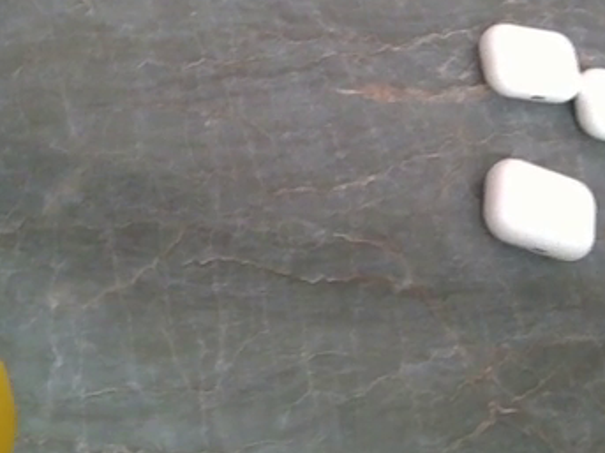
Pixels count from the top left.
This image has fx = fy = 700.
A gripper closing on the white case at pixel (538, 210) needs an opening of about 0.058 meters.
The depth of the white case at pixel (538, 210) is 0.341 meters.
